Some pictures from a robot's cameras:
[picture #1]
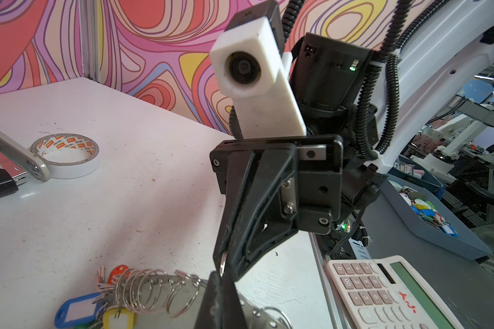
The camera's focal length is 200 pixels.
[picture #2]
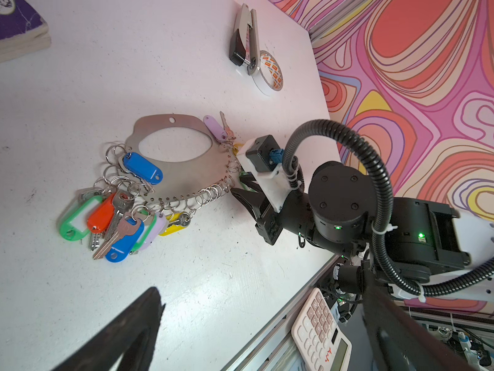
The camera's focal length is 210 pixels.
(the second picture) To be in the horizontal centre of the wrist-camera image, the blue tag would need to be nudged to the right.
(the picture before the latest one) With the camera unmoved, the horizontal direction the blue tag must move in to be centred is right.
